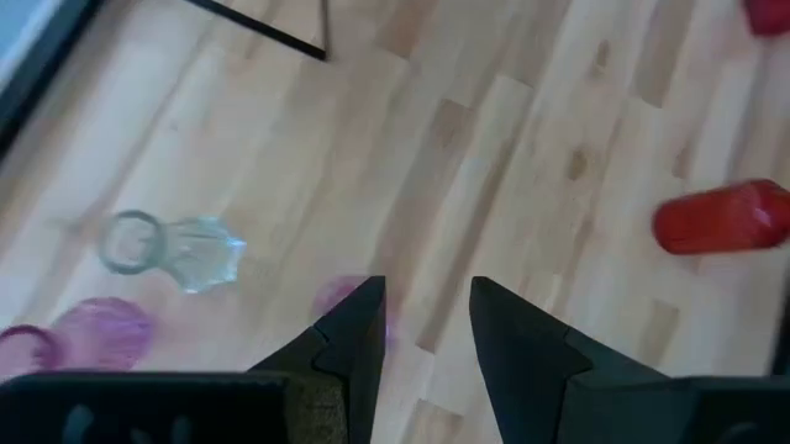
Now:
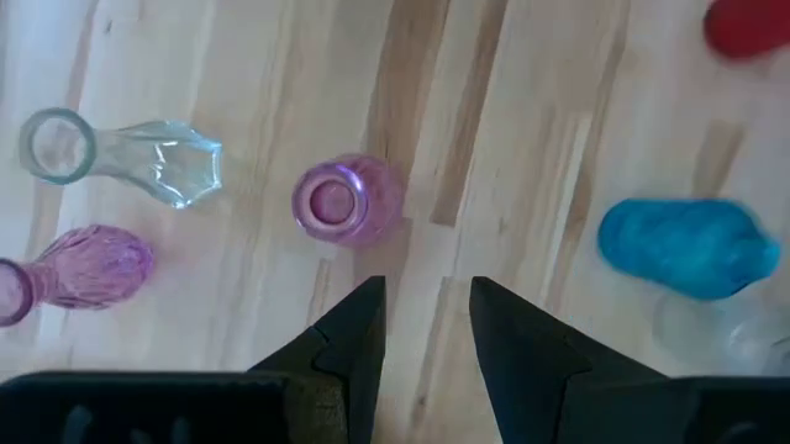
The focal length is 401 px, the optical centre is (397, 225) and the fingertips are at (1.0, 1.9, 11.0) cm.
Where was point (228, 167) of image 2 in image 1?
[245, 264]
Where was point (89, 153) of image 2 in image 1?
[156, 250]
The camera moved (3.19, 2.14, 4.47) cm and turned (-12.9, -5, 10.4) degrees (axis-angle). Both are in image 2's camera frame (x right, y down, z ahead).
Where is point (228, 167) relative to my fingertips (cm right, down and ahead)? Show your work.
Match in image 1: (245, 264)
Lens distortion: small
With the camera's turn undone = (245, 264) rotated by (12.9, 5, -10.4) degrees = (285, 197)
Disparity in x = 285 - 228 = 57 px
Pixels from centre = 285 - 397 = -112 px
Depth = (focal length × move right - pixels from centre × move ahead) / disparity = (401 × 3.19 - (-112) × 4.47) / 57 = (1279.19 - (-500.64)) / 57 = 1779.83 / 57 = 31.2 cm
Right of the camera = (x - centre x) × depth / focal length = (228 - 397) × 31.2 / 401 = -13.1 cm
Down from the camera = (y - centre y) × depth / focal length = (167 - 225) × 31.2 / 401 = -4.5 cm
Offset = (right, down, depth) - fingertips = (-13.1, -4.5, 31.2) - (1.0, 1.9, 11.0) = (-14.1, -6.4, 20.2) cm
Is that point where the fingertips would close? no
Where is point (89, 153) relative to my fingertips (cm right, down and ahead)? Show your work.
Match in image 1: (156, 250)
Lens distortion: small
With the camera's turn undone = (156, 250) rotated by (12.9, 5, -10.4) degrees = (201, 199)
Disparity in x = 201 - 89 = 112 px
Pixels from centre = 201 - 397 = -196 px
Depth = (focal length × move right - pixels from centre × move ahead) / disparity = (401 × 3.19 - (-196) × 4.47) / 112 = (1279.19 - (-876.12)) / 112 = 2155.31 / 112 = 19.2 cm
Right of the camera ≈ -14.9 cm
Down from the camera ≈ -3.5 cm
Offset = (right, down, depth) - fingertips = (-14.9, -3.5, 19.2) - (1.0, 1.9, 11.0) = (-15.9, -5.4, 8.2) cm
Is that point where the fingertips would close? no
